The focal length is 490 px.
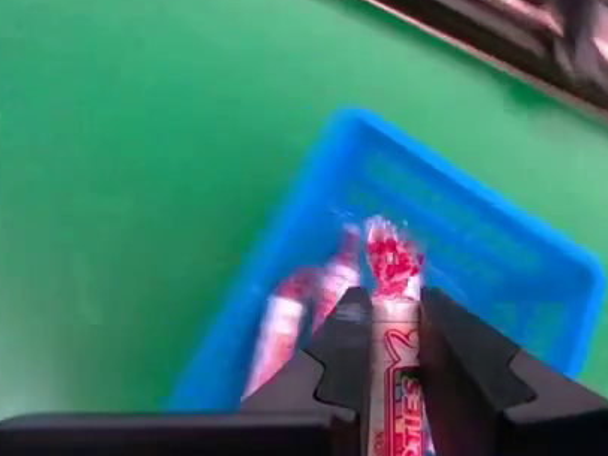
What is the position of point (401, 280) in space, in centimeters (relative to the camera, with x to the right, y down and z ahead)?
(2.1, 1.1, 10.3)

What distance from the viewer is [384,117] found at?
236 mm

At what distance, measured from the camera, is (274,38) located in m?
0.23

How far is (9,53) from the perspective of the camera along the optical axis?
0.21m

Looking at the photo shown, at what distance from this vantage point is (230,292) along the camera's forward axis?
206 mm

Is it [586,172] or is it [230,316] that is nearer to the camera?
[230,316]

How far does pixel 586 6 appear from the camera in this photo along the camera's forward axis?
0.24 metres

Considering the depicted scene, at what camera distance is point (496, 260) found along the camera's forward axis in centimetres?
19.6

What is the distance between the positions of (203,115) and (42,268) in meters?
0.09

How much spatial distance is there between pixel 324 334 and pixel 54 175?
16.3 centimetres

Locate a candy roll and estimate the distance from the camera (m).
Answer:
[395, 317], 0.099 m

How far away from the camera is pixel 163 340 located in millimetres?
197

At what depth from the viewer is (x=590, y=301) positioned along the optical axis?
17.2 cm

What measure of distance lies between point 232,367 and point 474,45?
0.20 meters

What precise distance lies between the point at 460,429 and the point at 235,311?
94mm

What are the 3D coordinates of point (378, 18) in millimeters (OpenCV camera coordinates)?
(38, -106, 246)

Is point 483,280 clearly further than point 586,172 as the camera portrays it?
No
